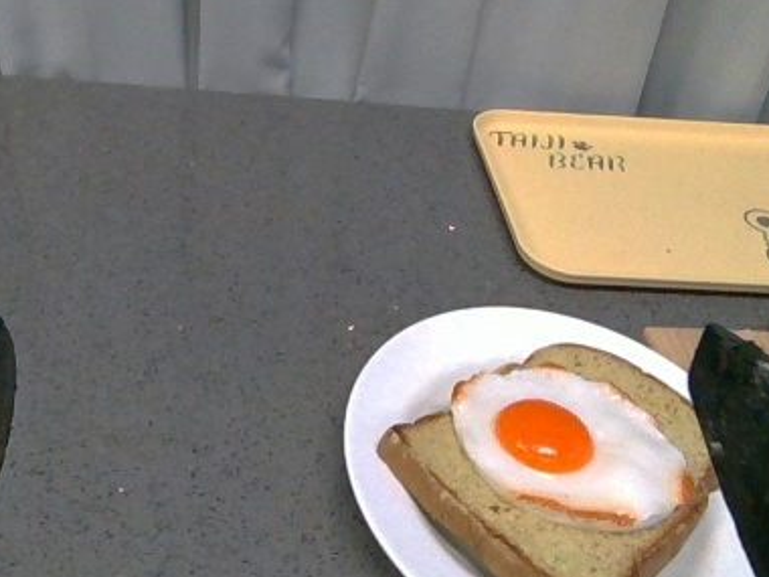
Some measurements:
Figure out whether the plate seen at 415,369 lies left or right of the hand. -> In this image, the plate seen at 415,369 sits on the gripper's right.
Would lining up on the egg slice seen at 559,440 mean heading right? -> Yes
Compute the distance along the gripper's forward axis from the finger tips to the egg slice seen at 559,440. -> Ignoring sideways offset, the egg slice seen at 559,440 is ahead of the fingertips along the approach axis by 17.8 centimeters.
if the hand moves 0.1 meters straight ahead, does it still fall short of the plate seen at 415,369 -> Yes
